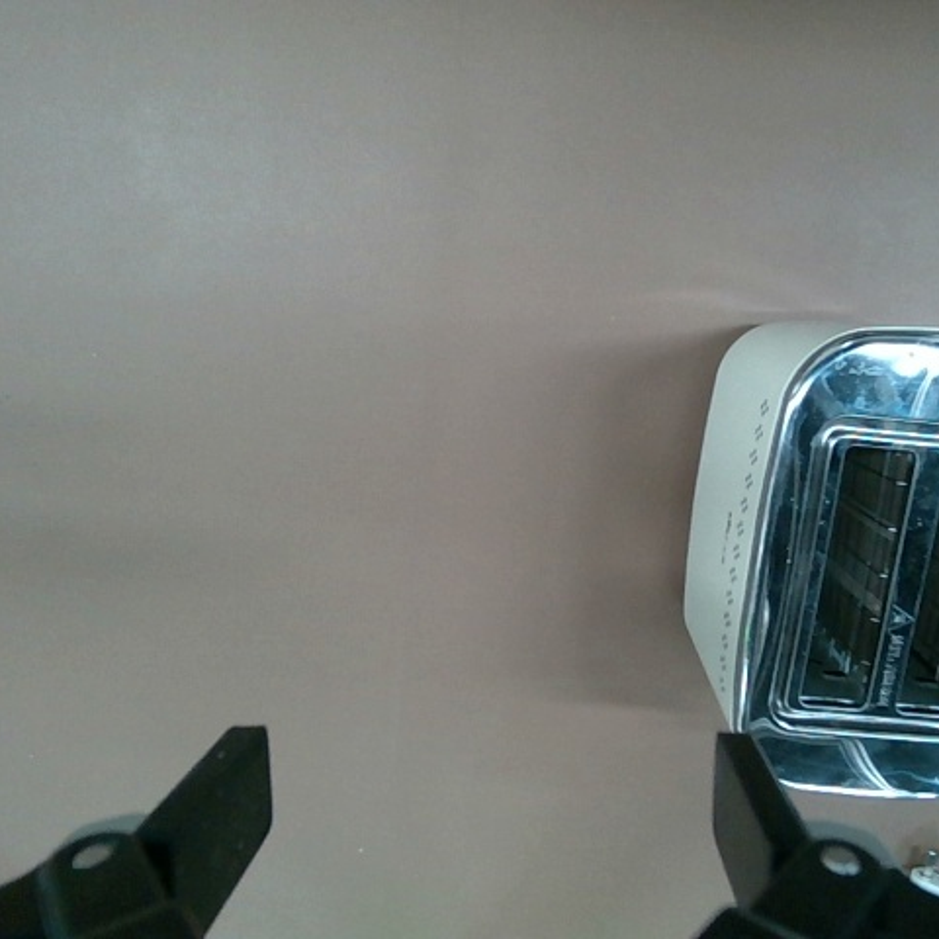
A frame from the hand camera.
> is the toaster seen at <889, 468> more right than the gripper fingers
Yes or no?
yes
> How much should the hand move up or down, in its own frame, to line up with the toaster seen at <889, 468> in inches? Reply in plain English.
Go 1.4 inches up.
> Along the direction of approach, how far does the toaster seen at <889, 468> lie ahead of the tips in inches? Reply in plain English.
About 8.8 inches along the axis.
